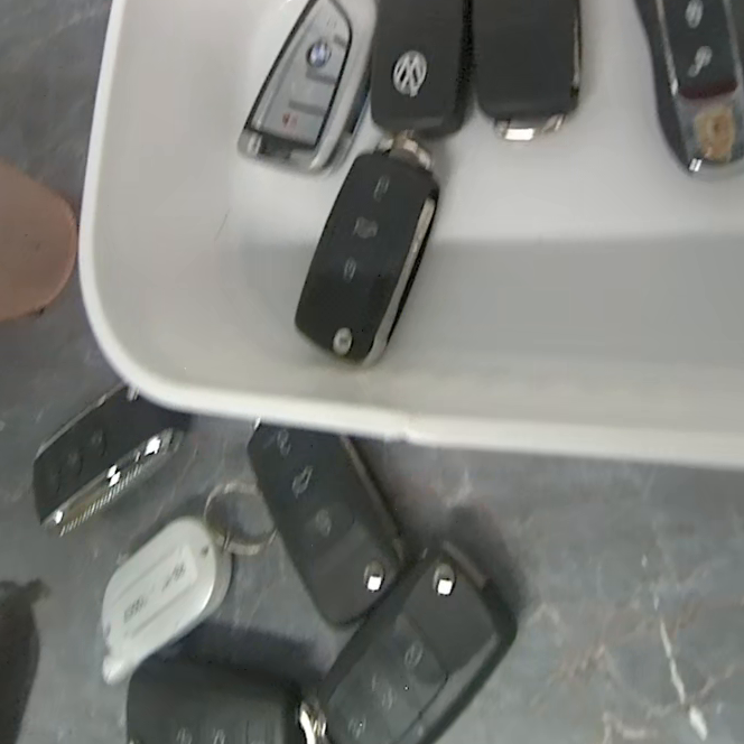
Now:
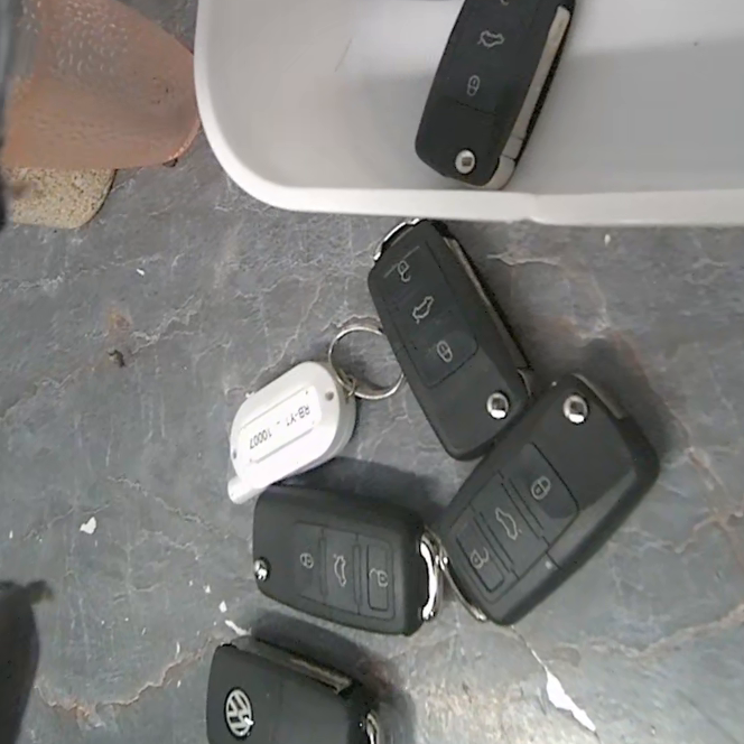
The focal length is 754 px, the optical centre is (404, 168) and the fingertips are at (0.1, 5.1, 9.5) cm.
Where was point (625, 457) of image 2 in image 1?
[487, 624]
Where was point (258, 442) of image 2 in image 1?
[132, 612]
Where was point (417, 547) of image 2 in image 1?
[297, 717]
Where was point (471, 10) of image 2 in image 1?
[346, 199]
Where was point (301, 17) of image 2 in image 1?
[184, 189]
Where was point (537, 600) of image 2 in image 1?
out of view
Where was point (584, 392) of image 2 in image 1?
[450, 562]
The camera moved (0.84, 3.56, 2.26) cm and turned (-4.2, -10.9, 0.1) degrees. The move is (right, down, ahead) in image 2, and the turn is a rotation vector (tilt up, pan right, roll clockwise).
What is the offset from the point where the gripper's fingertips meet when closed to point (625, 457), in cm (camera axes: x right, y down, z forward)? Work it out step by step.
Same point in image 1: (487, 624)
Lens distortion: small, but non-square pixels can throw off triangulation
Estimated depth ~ 18.3 cm
Right of the camera ~ 5.4 cm
Down from the camera ~ 6.5 cm
Offset = (right, down, depth) - fingertips = (5.4, 6.5, 18.3) - (0.1, 5.1, 9.5) = (5.3, 1.4, 8.8) cm
Between the fingers? no
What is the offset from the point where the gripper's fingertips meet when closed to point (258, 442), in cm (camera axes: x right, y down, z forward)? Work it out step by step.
Same point in image 1: (132, 612)
Lens distortion: small, but non-square pixels can throw off triangulation
Estimated depth ~ 26.0 cm
Right of the camera ~ -5.0 cm
Down from the camera ~ 8.8 cm
Offset = (right, down, depth) - fingertips = (-5.0, 8.8, 26.0) - (0.1, 5.1, 9.5) = (-5.1, 3.7, 16.5) cm
Between the fingers? no
